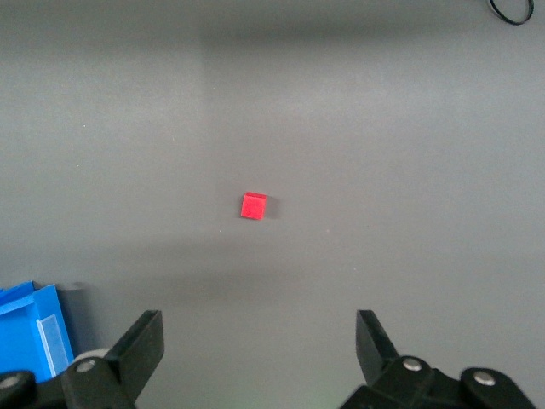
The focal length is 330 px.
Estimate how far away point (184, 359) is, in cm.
63.9
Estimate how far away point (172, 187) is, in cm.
57.5
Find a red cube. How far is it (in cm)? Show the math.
Pixel: (254, 202)
Endpoints: (251, 218), (255, 193)
Span in the image = √((255 - 251)² + (218 - 193)²) = 25 px
True span ≈ 4.4 cm
Distance from the camera = focal length · true span / span in the image = 330 · 4.4 / 25 = 58.1 cm
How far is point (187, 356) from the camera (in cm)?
63.8
